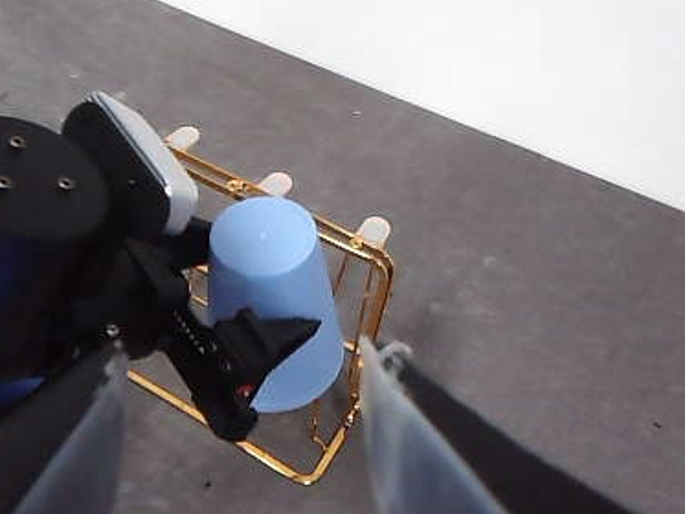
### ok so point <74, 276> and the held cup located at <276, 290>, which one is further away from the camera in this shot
the held cup located at <276, 290>

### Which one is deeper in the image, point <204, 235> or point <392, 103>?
point <392, 103>

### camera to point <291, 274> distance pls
33.4 cm

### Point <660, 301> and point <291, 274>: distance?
52.4 cm

